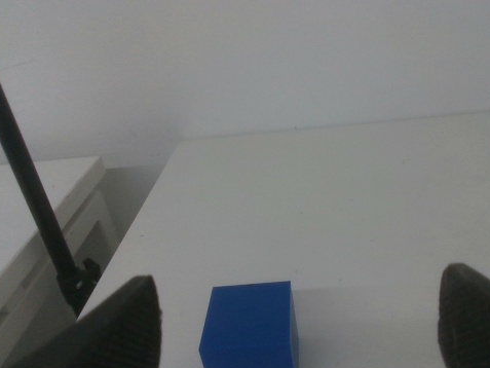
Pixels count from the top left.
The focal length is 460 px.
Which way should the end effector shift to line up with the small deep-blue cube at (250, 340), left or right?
That's left.
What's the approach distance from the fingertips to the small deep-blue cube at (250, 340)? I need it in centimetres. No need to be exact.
That'd be 11 centimetres.
